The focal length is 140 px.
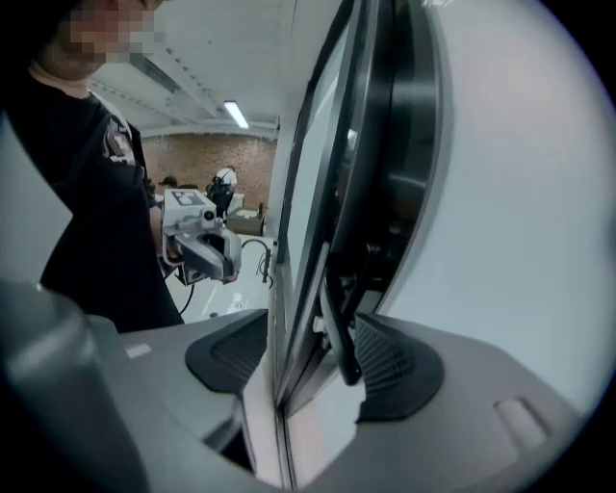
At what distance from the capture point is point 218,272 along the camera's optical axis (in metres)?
0.14

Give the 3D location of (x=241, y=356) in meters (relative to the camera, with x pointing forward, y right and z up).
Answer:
(0.065, -0.038, -0.064)

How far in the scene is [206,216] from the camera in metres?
0.21

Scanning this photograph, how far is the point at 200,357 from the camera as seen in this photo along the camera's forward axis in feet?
0.13

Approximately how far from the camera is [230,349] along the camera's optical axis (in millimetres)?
56

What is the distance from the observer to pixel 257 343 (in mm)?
82

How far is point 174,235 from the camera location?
156 millimetres

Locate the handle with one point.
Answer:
[338, 336]

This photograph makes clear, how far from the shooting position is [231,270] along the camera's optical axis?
0.16m

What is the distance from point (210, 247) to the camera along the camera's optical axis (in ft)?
0.53
